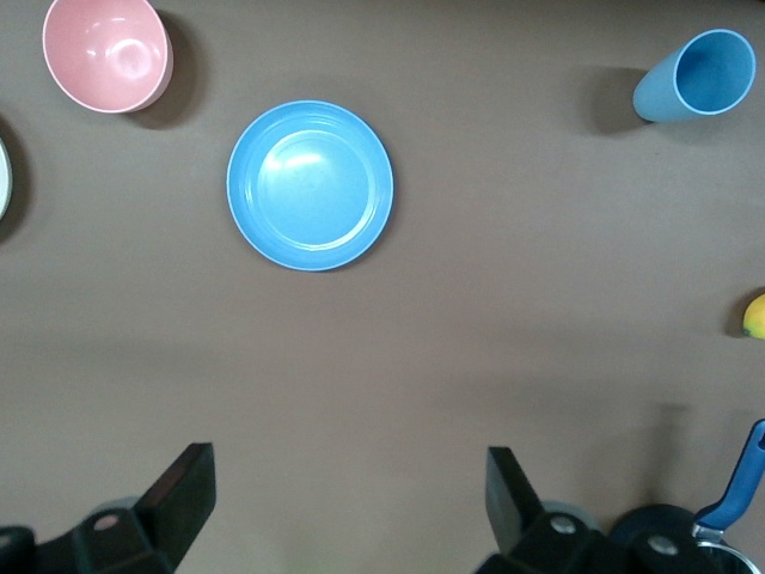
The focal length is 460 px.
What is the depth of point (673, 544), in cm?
9.5
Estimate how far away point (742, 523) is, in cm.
63.3
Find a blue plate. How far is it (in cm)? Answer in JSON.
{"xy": [308, 166], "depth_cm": 56.1}
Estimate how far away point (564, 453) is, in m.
0.625
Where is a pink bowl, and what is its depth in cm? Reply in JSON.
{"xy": [108, 48], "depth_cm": 53.4}
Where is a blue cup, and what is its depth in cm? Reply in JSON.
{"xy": [705, 77], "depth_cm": 50.5}
